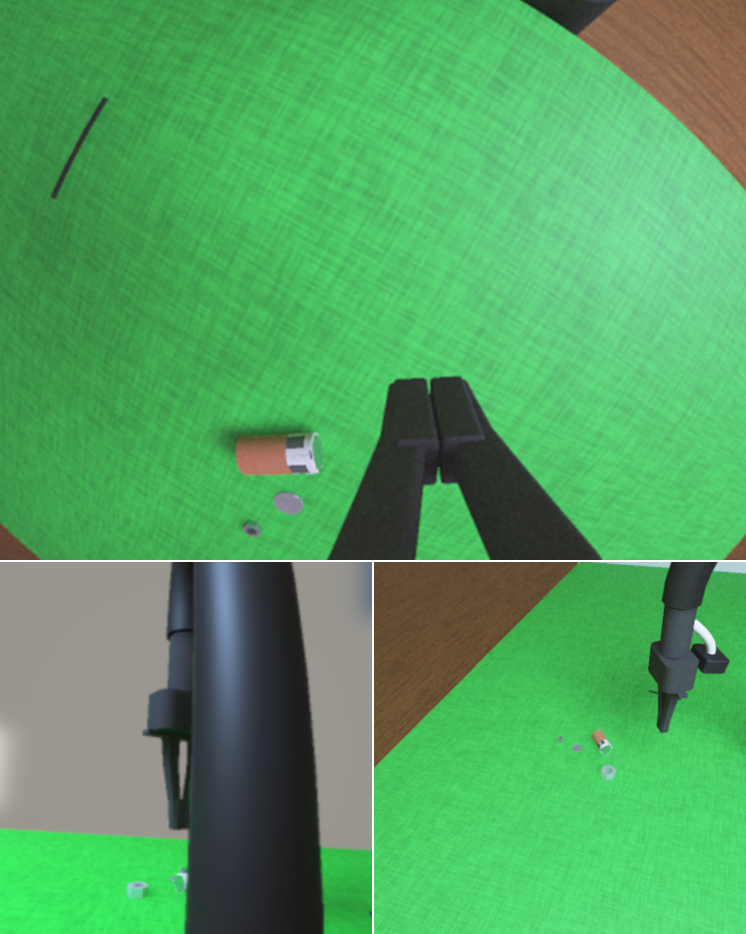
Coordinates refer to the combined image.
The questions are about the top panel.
farther item, the spot at column 495, row 426 vs the spot at column 43, row 508 = The spot at column 43, row 508
true distance the nut located at column 253, row 525 to the coin located at column 288, row 502 = 0.04 m
closest to lens, the battery located at column 279, row 454 or the nut located at column 253, row 525 = The battery
range the battery located at column 279, row 454 to the spot at column 35, row 151 = 0.28 m
the coin located at column 288, row 502 distance to camera = 0.25 m
estimated depth of the spot at column 217, row 436 = 0.25 m
viewer distance to the spot at column 23, row 144 = 0.22 m
